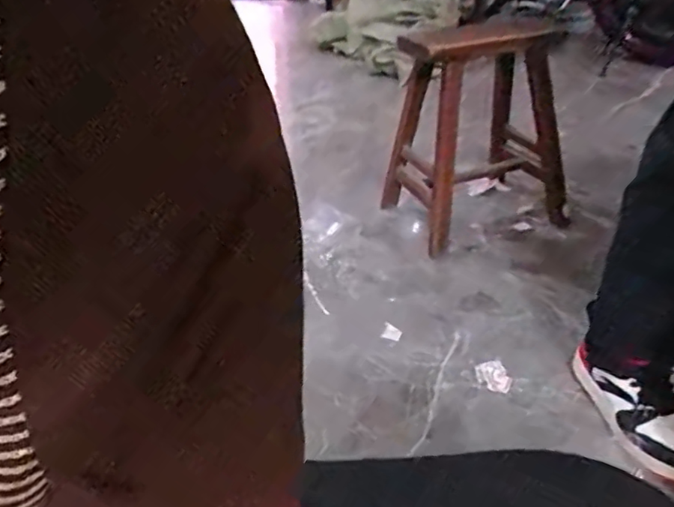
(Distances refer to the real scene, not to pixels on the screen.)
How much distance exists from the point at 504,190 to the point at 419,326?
2.376 ft

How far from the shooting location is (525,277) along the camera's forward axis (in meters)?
1.271

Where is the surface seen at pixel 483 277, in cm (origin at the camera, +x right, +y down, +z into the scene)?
(33.1, 5.3, 130.3)

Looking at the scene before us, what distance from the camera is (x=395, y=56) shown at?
2.738m

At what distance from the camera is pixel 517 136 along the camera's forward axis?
154.8cm

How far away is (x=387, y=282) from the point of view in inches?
51.56

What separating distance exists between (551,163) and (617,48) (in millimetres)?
1067

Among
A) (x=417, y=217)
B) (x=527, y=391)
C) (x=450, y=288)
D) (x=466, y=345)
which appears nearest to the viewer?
(x=527, y=391)

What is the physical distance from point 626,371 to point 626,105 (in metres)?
1.712

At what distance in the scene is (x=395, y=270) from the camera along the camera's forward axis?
1.348 metres

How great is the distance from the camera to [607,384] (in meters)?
0.895

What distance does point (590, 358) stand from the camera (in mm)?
928

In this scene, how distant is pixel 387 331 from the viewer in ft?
3.766

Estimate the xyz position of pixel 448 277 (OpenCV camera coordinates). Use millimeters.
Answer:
(257, 56, 1324)

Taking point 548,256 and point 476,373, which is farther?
point 548,256

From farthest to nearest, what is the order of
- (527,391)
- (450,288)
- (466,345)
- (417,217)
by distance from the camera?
(417,217) → (450,288) → (466,345) → (527,391)

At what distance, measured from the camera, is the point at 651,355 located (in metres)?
0.862

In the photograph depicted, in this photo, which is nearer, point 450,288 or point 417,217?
point 450,288

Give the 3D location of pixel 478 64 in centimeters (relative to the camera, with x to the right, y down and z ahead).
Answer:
(37.4, -49.7, 152.0)

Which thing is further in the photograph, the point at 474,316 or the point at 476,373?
the point at 474,316

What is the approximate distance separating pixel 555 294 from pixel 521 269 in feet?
0.380

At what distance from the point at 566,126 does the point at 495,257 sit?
125.6cm

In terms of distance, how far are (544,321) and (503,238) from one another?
1.099ft
